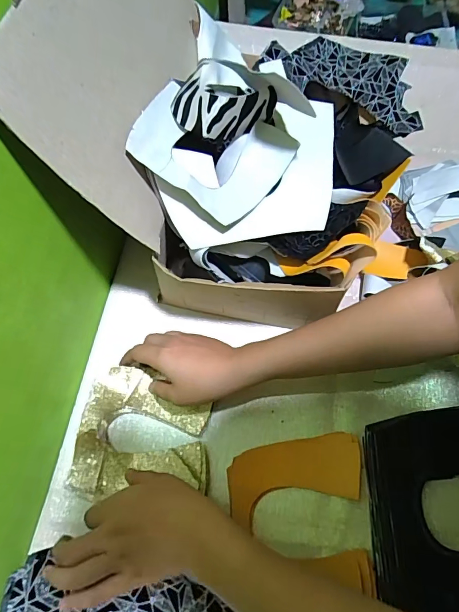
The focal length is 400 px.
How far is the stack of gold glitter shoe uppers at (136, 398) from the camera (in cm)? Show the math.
Edges: (68, 471), (208, 470)
Physical size ~ 13.8 cm
Size in the image = sqrt((208 - 68)**2 + (471 - 470)**2) = 140 px
Distance = focal length * physical size / size in the image = 400 * 13.8 / 140 = 39.4 cm
